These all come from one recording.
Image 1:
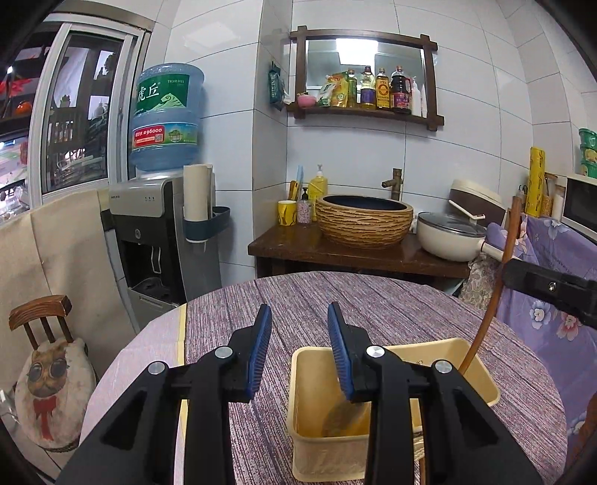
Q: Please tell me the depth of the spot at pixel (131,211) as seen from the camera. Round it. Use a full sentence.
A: The distance between the lens and the spot at pixel (131,211) is 0.58 meters.
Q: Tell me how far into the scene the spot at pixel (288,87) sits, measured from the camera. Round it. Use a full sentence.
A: In this image, the depth of the spot at pixel (288,87) is roughly 0.96 meters.
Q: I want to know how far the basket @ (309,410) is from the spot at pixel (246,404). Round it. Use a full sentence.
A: A straight line from the basket @ (309,410) to the spot at pixel (246,404) would be 0.13 meters long.
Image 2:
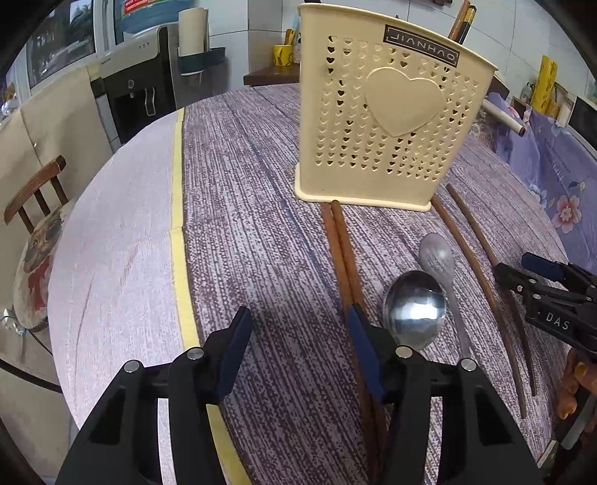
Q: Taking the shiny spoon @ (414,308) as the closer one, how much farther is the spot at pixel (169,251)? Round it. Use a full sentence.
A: With the shiny spoon @ (414,308) set to zero depth, the spot at pixel (169,251) sits at 0.04 meters.
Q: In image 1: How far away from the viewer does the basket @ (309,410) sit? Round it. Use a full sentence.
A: Seen from the camera, the basket @ (309,410) lies at a depth of 0.15 meters.
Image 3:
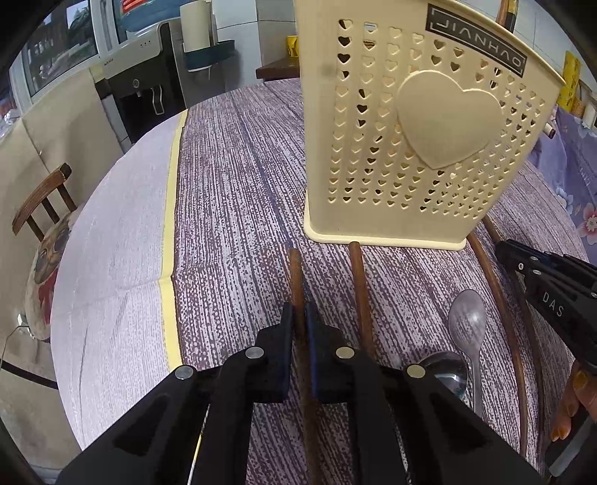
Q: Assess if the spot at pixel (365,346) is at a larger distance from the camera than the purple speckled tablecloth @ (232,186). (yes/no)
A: no
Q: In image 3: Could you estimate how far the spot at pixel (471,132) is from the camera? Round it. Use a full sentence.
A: The camera sees the spot at pixel (471,132) at a depth of 0.07 meters.
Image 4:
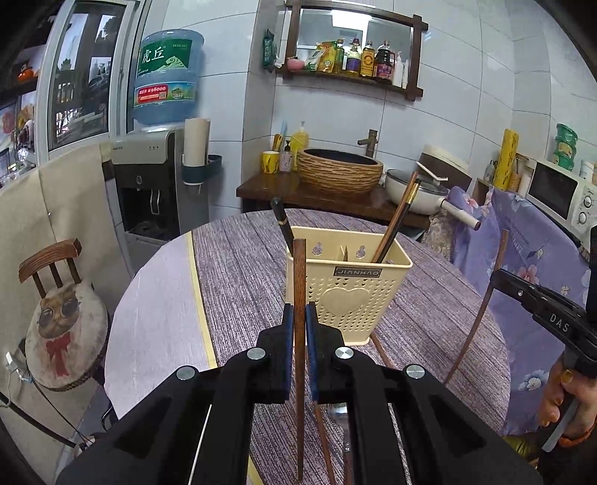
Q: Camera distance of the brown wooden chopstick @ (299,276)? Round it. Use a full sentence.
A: The brown wooden chopstick @ (299,276) lies at roughly 0.11 meters from the camera.
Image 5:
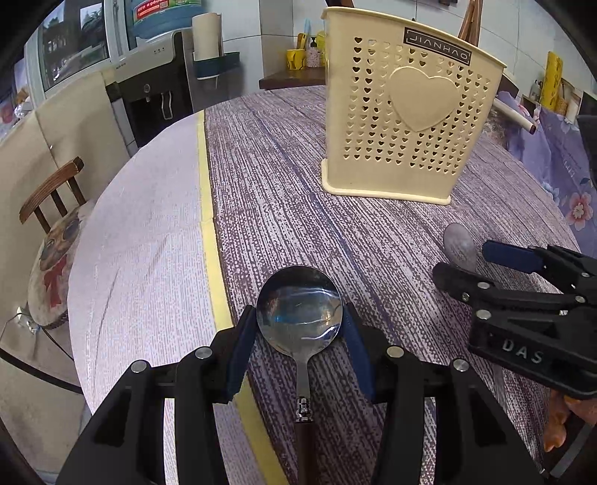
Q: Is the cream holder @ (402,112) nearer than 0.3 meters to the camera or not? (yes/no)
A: yes
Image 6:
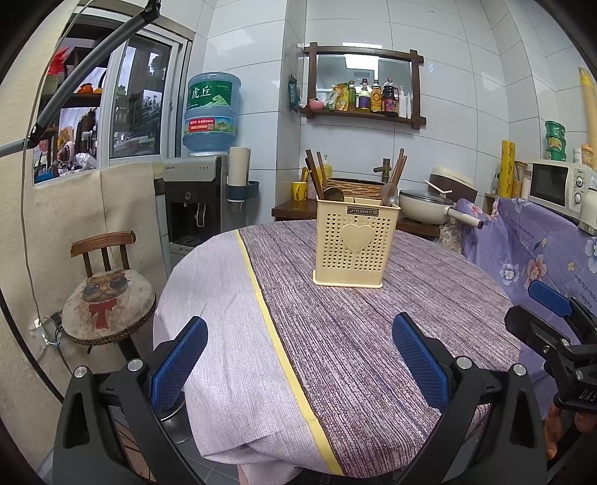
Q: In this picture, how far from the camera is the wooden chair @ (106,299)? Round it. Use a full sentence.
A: The z-distance from the camera to the wooden chair @ (106,299) is 0.45 meters.
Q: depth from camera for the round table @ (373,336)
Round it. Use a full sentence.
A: Relative to the camera, the round table @ (373,336) sits at a depth of 0.29 meters.
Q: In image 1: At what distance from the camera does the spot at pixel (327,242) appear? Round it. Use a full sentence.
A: The spot at pixel (327,242) has a depth from the camera of 0.83 meters.
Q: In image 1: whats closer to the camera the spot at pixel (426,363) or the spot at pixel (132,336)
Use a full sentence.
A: Comparing the spot at pixel (426,363) and the spot at pixel (132,336), the smaller distance from the camera belongs to the spot at pixel (426,363).
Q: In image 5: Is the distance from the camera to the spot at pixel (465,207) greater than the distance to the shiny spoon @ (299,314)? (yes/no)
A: yes
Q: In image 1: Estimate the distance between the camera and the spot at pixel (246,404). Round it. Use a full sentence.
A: From the look of it, the spot at pixel (246,404) is 0.24 meters from the camera.
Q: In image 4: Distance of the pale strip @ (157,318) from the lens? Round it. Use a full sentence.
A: The pale strip @ (157,318) appears at a camera distance of 0.30 meters.
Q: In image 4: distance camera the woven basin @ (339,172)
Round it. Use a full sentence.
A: The camera's distance to the woven basin @ (339,172) comes out to 0.80 meters.
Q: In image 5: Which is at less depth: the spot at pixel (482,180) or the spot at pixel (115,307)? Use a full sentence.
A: Of the spot at pixel (482,180) and the spot at pixel (115,307), the shallower in depth is the spot at pixel (115,307).
